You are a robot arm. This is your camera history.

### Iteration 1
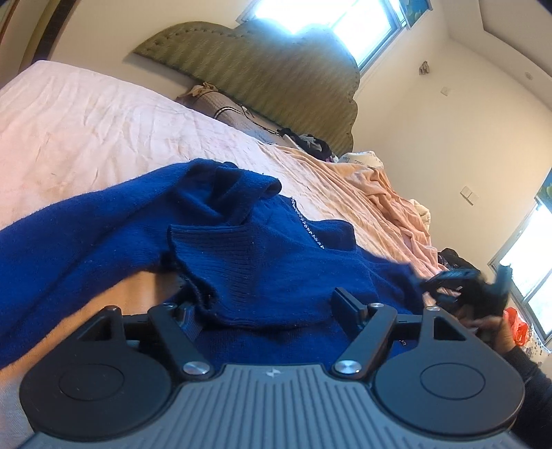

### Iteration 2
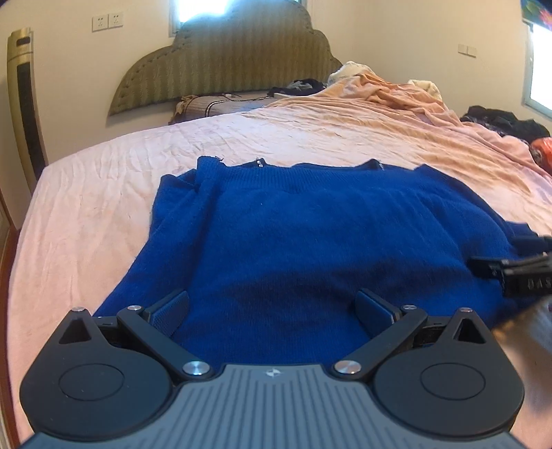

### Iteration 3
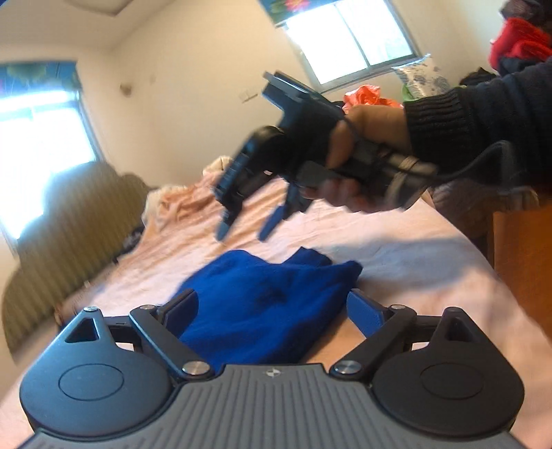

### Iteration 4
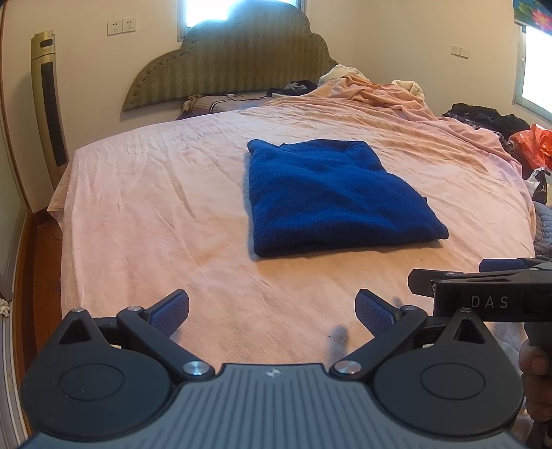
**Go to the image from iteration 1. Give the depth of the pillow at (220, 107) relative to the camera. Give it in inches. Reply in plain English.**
The pillow at (220, 107) is at a depth of 39.1in.

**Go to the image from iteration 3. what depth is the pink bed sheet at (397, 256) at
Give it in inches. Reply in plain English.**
The picture puts the pink bed sheet at (397, 256) at a depth of 9.2in.

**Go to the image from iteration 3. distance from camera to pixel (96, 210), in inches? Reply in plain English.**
The depth of pixel (96, 210) is 61.9in.

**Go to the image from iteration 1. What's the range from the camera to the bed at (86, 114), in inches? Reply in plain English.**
The bed at (86, 114) is at a depth of 8.0in.

